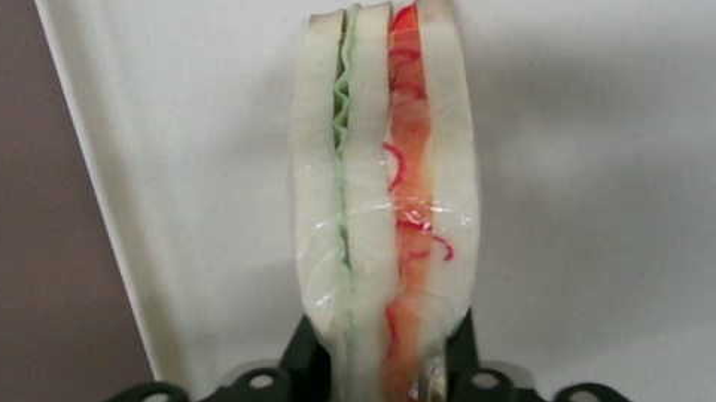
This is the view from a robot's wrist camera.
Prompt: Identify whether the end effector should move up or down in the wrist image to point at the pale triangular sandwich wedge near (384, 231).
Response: Up

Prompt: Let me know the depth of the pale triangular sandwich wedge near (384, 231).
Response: 0.136 m

